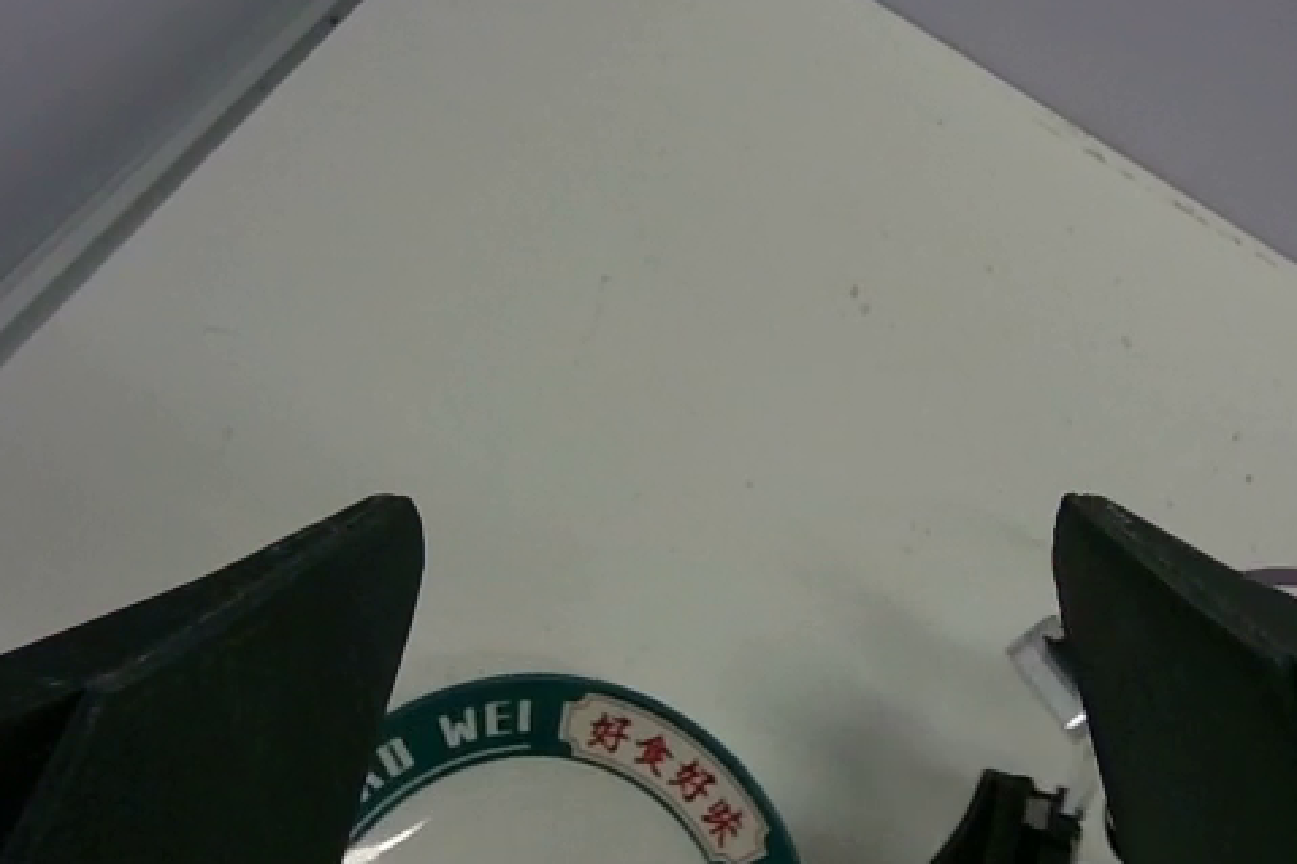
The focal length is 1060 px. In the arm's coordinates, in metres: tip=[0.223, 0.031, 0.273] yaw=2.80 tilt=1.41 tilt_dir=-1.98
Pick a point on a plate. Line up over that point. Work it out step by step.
Plate: at (540, 849)
Where the gripper would land: (472, 803)
Error right in the image: about 0.025 m
Error up in the image: about -0.014 m
Image right, in the arm's axes = (cos(yaw), sin(yaw)) = (cos(2.80), sin(2.80)) = (-0.942, 0.335)
Image up, in the arm's axes = (-sin(yaw), cos(yaw)) = (-0.335, -0.942)
Move = error right * image right + error up * image up = 0.025 * (-0.942, 0.335) + (-0.014) * (-0.335, -0.942) = (-0.019, 0.022) m
Goal = tip + move = (0.223, 0.031) + (-0.019, 0.022) = (0.204, 0.053) m
Distance to move = sqrt((-0.019)^2 + 0.022^2) = 0.029 m
Lined up to begin with (within 0.02 m)? 0.029 >= 0.02, so no
